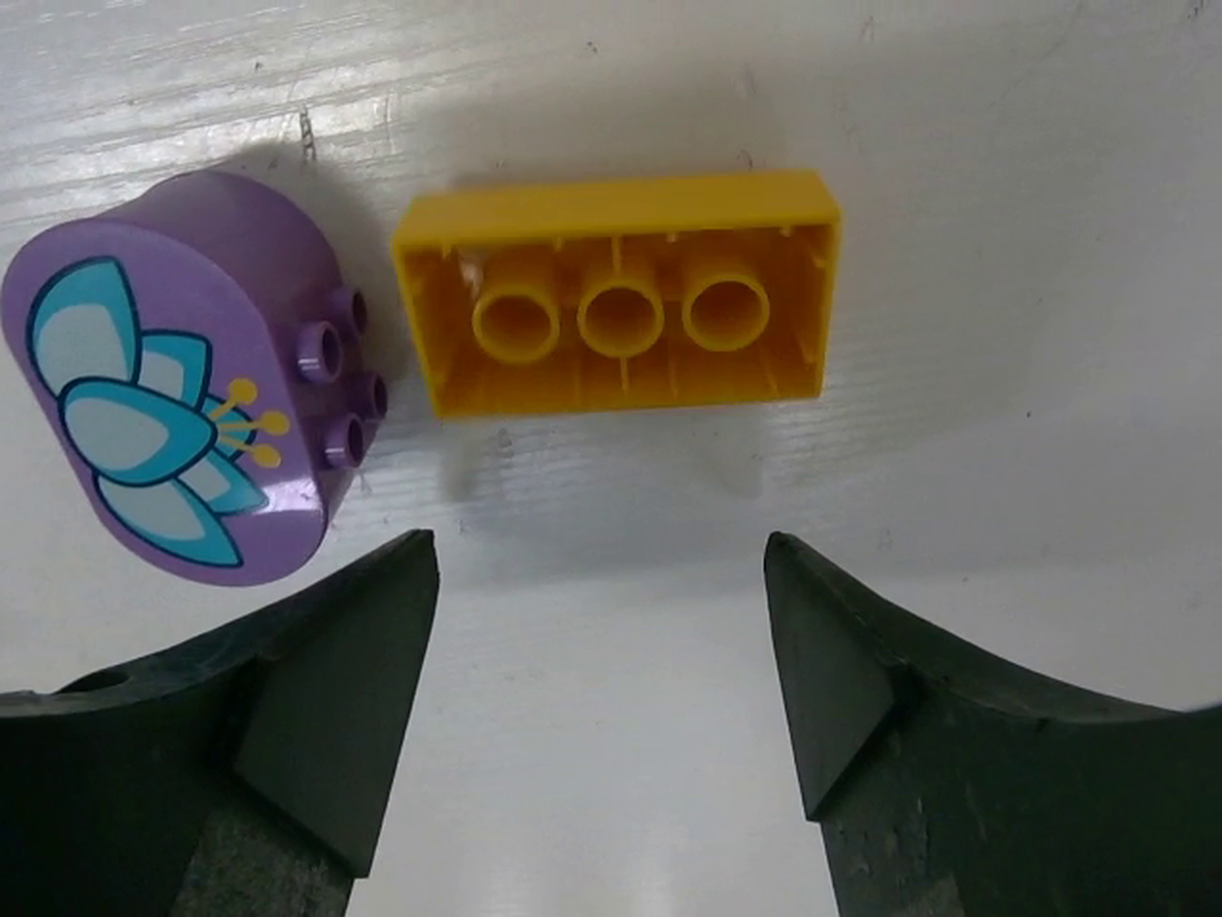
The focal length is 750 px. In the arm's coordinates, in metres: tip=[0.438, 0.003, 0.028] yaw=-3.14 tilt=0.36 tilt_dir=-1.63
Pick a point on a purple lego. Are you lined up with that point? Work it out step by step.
Purple lego: at (184, 325)
Going straight down, the gripper lands at: (599, 508)
Offset right in the image ≈ -0.058 m
Offset up in the image ≈ 0.053 m
Image right, in the arm's axes = (cos(yaw), sin(yaw)) = (cos(-3.14), sin(-3.14)) = (-1.000, -0.002)
Image up, in the arm's axes = (-sin(yaw), cos(yaw)) = (0.002, -1.000)
Move = offset right × image right + offset up × image up = -0.058 × (-1.000, -0.002) + 0.053 × (0.002, -1.000) = (0.058, -0.053) m
Target = tip + move = (0.438, 0.003) + (0.058, -0.053) = (0.496, -0.050) m
Distance to move = √(0.058² + (-0.053)²) = 0.079 m
Lined up (within 0.02 m)? 0.079 ≥ 0.02, so no
